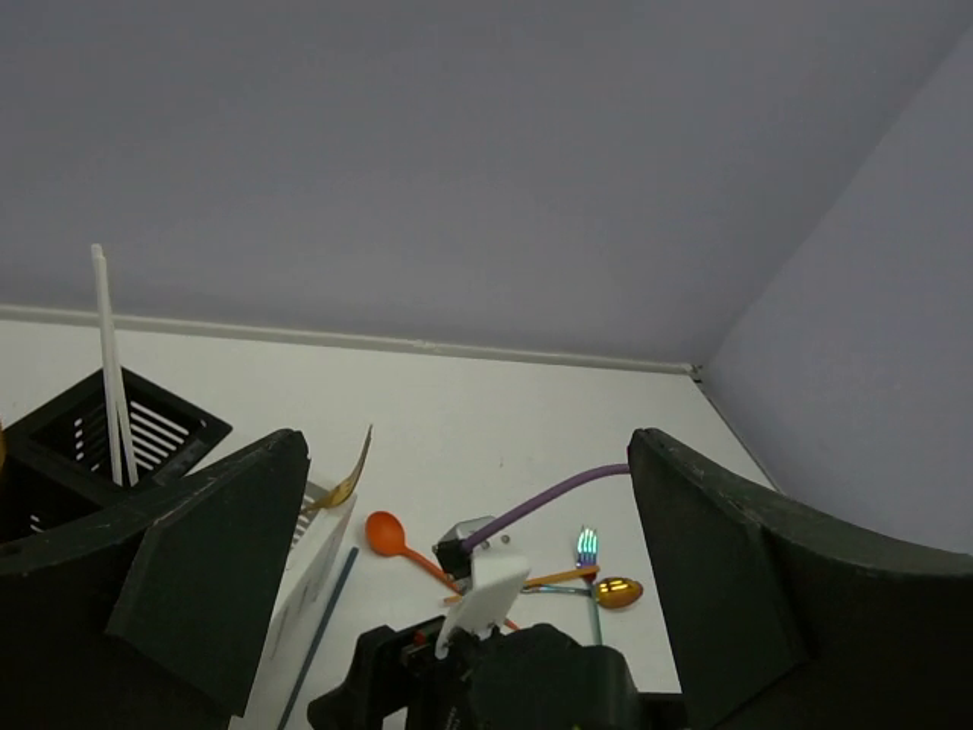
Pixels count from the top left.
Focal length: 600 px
From the hand's current position, the orange spoon is to the left.
For the fingertips to be even with the orange spoon, the arm must advance 16 centimetres.
